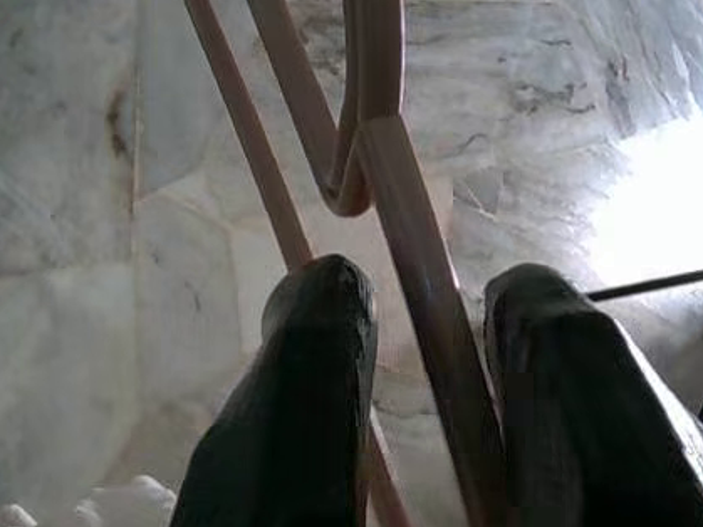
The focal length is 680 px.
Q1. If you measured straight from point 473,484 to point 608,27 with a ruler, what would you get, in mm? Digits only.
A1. 1527

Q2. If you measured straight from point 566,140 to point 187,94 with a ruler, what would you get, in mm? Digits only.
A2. 711

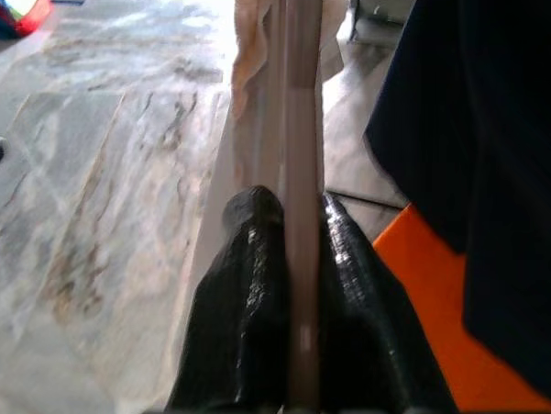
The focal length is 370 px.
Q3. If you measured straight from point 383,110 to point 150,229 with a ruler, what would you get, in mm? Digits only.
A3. 645

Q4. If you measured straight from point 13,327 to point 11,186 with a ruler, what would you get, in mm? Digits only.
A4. 375

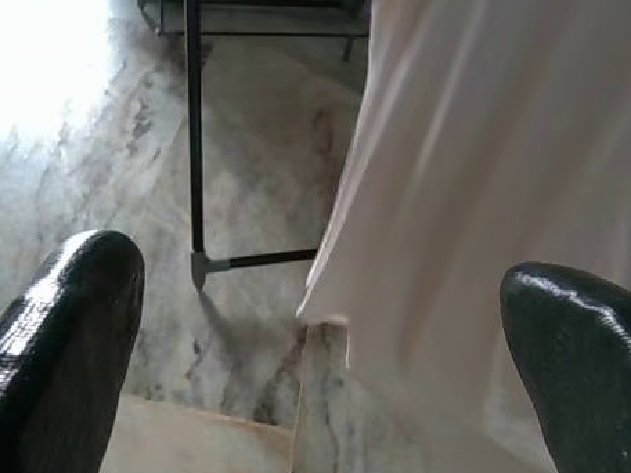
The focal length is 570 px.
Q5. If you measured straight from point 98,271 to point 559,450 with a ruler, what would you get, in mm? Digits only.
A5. 71

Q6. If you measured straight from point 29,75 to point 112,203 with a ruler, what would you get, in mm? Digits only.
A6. 357

